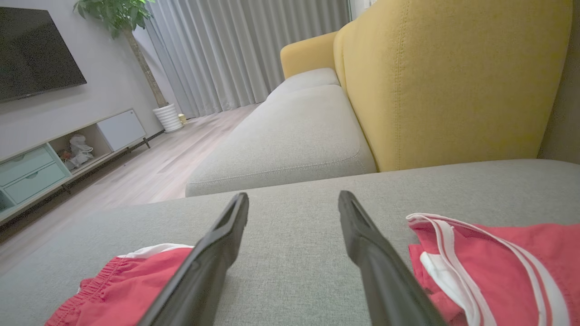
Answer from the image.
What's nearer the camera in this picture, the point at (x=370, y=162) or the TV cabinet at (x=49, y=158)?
point at (x=370, y=162)
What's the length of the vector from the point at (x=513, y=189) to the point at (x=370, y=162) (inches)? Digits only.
12.4
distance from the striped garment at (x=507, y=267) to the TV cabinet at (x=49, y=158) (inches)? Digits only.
105.1
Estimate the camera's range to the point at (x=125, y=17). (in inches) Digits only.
105.6
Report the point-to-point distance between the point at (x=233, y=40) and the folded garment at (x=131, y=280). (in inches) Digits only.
153.4
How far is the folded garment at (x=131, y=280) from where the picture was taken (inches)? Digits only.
8.5
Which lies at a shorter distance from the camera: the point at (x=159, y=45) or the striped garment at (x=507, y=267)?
striped garment at (x=507, y=267)
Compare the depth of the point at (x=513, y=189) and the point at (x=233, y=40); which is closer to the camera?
point at (x=513, y=189)
